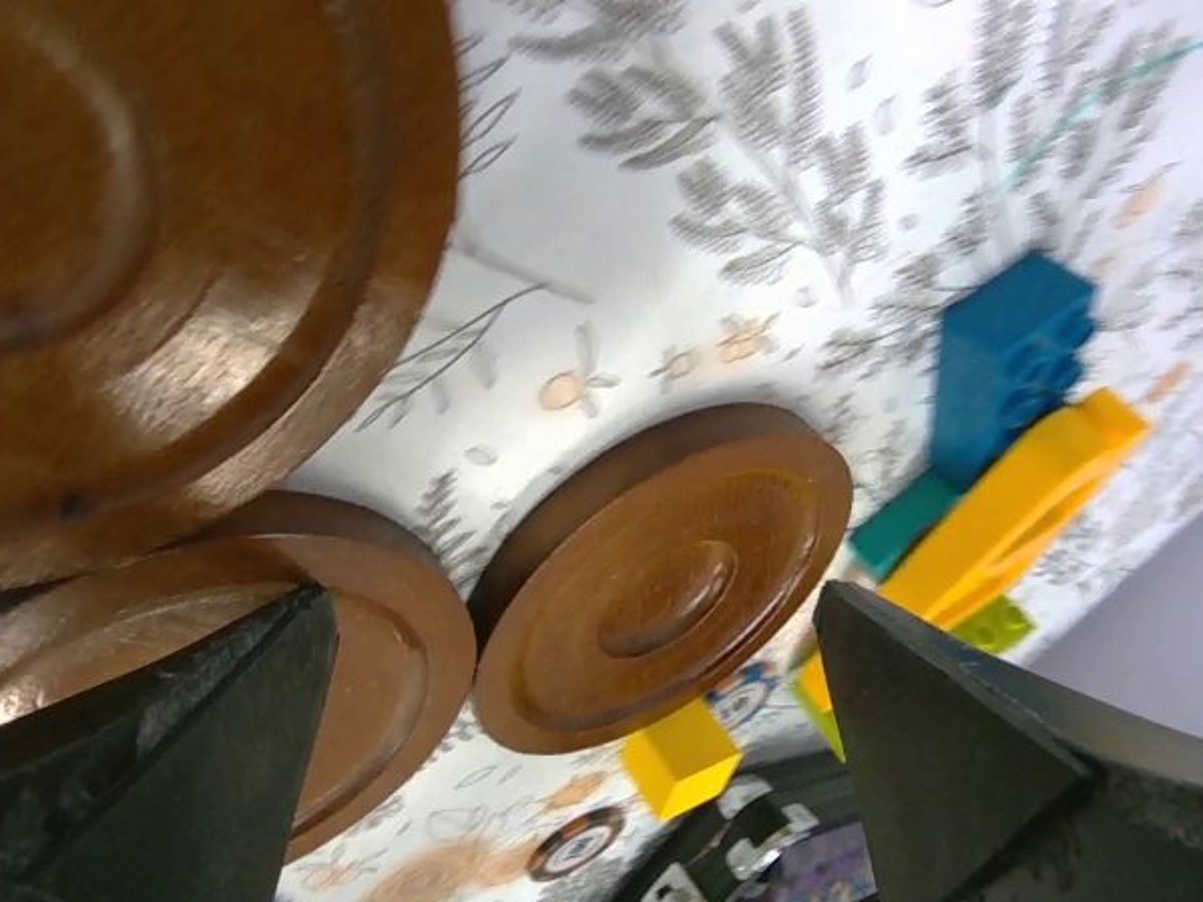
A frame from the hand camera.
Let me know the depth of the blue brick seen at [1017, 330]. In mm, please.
202 millimetres
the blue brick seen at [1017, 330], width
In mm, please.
50 millimetres
